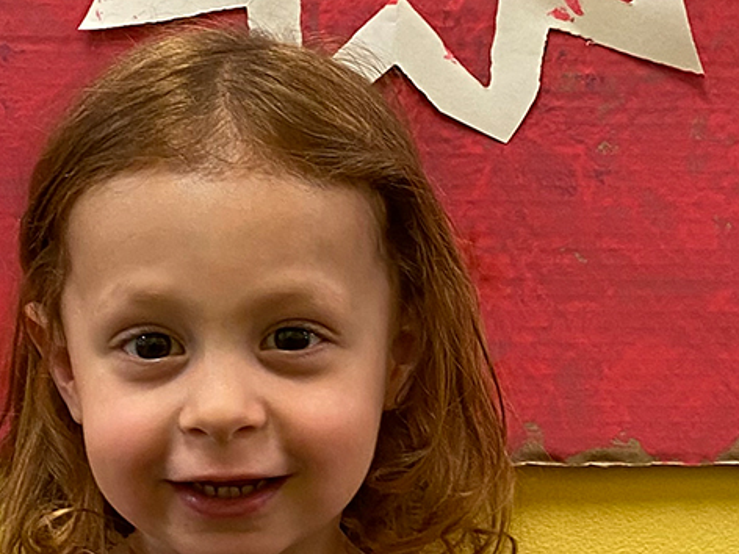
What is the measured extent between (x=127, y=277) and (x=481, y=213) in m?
0.26

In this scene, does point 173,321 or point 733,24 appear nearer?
point 173,321

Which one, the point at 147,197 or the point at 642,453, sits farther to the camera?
the point at 642,453

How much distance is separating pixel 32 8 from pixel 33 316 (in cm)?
20

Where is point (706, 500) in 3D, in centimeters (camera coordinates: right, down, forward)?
(21, 14, 102)

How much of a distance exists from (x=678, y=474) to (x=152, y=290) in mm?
389

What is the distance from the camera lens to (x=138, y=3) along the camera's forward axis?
97cm

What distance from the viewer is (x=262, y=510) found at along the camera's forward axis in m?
0.83

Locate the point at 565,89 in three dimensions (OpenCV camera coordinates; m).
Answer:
(0.12, -0.12, 0.98)

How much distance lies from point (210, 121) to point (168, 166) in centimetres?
3

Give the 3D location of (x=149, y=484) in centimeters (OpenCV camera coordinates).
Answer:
(-11, 10, 82)

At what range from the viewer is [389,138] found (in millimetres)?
861

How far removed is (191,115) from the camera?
82 centimetres

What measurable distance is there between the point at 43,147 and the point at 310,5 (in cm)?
18

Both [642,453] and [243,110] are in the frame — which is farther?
[642,453]

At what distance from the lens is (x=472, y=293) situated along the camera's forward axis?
92 cm

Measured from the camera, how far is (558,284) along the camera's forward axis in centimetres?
99

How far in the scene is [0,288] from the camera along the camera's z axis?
1.00 meters

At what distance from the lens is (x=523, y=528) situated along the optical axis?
40.2 inches

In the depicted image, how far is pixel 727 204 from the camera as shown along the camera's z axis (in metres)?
0.98

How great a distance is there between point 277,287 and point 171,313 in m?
0.05
